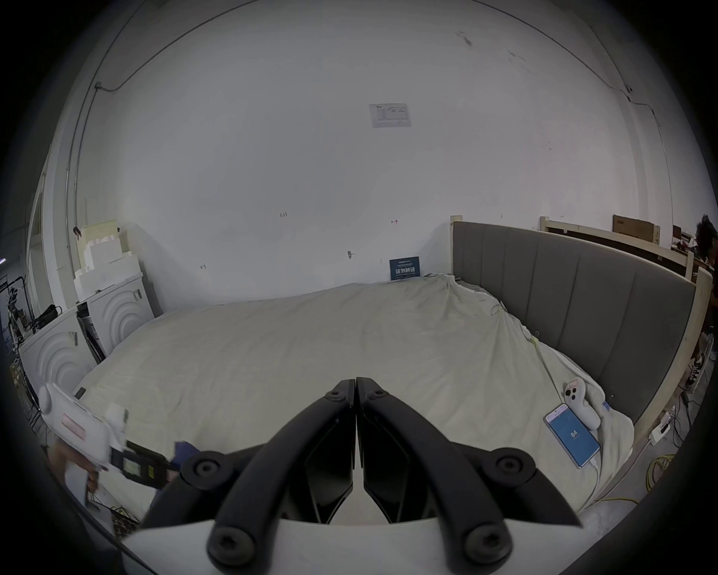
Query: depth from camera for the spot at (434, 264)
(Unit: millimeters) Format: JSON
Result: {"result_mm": 1237}
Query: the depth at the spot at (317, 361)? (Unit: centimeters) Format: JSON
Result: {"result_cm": 58.2}
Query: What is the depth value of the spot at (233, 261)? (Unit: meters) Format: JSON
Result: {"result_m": 1.172}
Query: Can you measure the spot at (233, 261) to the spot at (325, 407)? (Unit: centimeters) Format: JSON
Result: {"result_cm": 135.9}
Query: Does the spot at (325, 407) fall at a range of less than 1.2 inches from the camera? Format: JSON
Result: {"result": false}
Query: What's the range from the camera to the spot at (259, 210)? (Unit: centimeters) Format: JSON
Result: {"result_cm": 108.9}
